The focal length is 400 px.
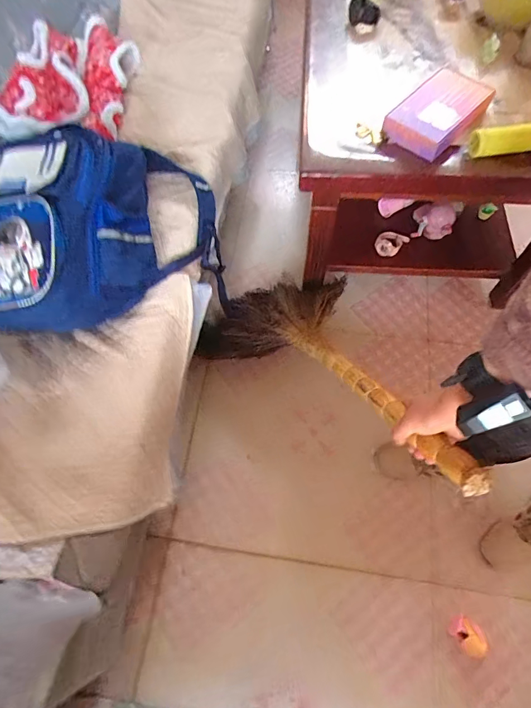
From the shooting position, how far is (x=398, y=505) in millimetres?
900

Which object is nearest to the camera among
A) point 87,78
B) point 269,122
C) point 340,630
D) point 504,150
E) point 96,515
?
point 96,515

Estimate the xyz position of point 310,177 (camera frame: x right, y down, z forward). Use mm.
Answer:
(80, -316, 713)

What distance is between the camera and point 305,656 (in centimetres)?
81.2

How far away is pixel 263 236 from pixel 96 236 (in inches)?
24.96

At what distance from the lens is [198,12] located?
115.5 cm

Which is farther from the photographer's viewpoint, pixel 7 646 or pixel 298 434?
pixel 298 434

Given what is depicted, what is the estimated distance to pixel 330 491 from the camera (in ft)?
3.120

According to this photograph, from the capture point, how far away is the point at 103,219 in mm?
688

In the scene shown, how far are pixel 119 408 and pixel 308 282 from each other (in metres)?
0.573

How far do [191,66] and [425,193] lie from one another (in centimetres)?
74.4

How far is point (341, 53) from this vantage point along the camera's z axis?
0.870 metres

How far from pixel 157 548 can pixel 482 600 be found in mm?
692

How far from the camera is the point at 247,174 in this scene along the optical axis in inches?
44.40

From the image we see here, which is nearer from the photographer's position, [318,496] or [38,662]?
[38,662]

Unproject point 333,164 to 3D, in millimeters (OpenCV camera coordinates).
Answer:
(119, -334, 702)

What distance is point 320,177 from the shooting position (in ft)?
2.297

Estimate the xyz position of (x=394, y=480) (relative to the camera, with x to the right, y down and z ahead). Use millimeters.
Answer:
(300, 295, 930)

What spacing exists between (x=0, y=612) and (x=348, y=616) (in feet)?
2.150

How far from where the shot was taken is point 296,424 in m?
1.013

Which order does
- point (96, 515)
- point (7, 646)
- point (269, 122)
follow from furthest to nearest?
point (269, 122)
point (96, 515)
point (7, 646)

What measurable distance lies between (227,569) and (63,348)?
584 millimetres

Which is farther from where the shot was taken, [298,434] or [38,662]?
[298,434]
